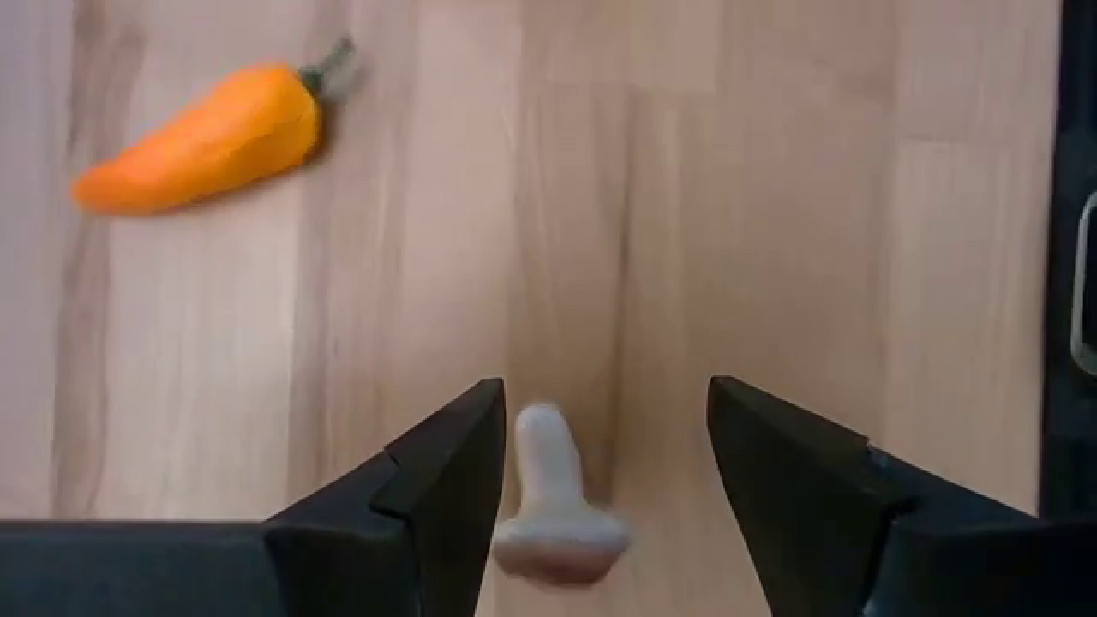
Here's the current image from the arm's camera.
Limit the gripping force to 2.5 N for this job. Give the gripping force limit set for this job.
2.5 N
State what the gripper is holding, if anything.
The gripper doesn't appear to be holding anything, as its jaws are open with a mushroom between them.
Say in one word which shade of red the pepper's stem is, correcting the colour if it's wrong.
Green
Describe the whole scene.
An orange pepper with a green stem lies at the upper left of a light wooden surface. A small pale mushroom sits near the bottom, between two open black gripper jaws. Part of a dark object is visible along the right edge.
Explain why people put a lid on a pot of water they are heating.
A lid traps heat and steam, so the water boils sooner.
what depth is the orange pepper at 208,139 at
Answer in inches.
From the lens, the orange pepper at 208,139 is about 4.2 inches away.
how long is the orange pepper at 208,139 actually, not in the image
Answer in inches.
Taking its longest dimension, the orange pepper at 208,139 measures about 2.2 inches.
